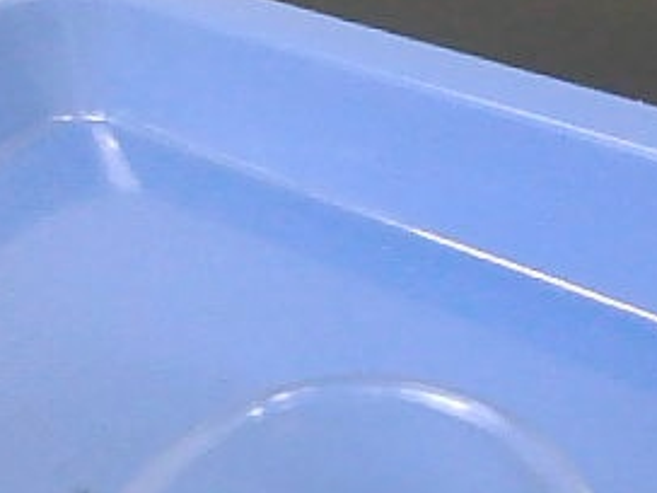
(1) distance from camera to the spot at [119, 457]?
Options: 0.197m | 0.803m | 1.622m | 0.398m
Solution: 0.197m
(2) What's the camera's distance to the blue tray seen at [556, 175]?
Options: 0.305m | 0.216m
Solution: 0.216m
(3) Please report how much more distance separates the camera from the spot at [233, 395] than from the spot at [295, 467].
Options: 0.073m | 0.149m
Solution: 0.073m
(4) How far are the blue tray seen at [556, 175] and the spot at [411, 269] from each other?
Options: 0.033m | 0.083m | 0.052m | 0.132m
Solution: 0.033m
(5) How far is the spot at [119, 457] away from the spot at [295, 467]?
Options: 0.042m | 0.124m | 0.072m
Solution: 0.072m
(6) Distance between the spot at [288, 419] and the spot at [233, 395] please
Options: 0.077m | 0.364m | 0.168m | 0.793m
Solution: 0.077m
